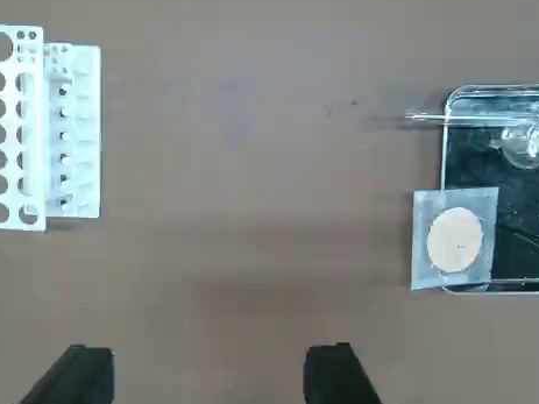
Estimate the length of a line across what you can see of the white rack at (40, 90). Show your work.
Physical span ≈ 22.1 cm
Opposite edges: (40, 27), (40, 231)
Span in the image = 231 − 27 = 204 px
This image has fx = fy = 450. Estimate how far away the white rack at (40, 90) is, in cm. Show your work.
Depth = focal length × physical span / span in the image = 450 × 22.1 / 204 = 48.8 cm
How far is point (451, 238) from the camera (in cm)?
56.3
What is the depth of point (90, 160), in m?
0.584
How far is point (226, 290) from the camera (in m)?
0.610
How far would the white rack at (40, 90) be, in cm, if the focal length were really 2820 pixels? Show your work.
Depth = focal length × physical span / span in the image = 2820 × 22.1 / 204 = 305.5 cm
